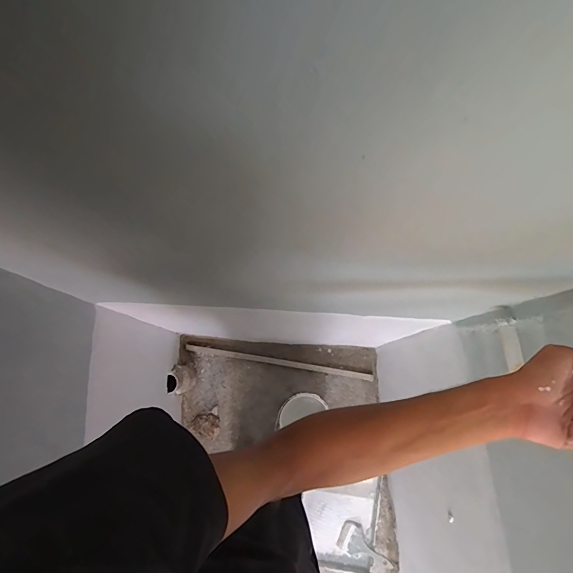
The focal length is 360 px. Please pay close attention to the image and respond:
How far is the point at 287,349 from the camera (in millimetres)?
1502

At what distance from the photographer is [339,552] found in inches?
52.58

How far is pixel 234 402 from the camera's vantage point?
1.47 m

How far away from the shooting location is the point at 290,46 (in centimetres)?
40.6

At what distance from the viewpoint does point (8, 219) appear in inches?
14.14

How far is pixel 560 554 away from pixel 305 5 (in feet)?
2.51

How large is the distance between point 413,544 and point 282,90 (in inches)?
55.22

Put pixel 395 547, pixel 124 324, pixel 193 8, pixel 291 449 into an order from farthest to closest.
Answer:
pixel 395 547 → pixel 124 324 → pixel 291 449 → pixel 193 8

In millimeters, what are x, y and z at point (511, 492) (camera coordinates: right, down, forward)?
(373, 342, 599)

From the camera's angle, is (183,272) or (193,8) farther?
(183,272)

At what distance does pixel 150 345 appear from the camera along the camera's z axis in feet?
3.66

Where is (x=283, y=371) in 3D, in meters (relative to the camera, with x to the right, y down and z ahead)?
(-0.012, 0.351, 1.492)

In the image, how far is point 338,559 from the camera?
1.33 m

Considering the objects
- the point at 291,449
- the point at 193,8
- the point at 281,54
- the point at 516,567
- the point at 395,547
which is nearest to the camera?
the point at 193,8

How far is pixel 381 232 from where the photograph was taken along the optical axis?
43.7cm

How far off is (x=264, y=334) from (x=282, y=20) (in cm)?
116.9

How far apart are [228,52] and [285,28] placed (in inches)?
3.48

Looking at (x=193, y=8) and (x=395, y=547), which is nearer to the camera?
(x=193, y=8)

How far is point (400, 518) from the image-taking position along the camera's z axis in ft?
4.22

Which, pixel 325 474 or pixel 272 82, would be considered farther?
pixel 272 82

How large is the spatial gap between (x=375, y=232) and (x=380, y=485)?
4.080ft

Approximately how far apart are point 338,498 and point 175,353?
0.83 metres

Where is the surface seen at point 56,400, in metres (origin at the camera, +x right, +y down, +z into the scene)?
(-0.388, 0.192, 0.608)
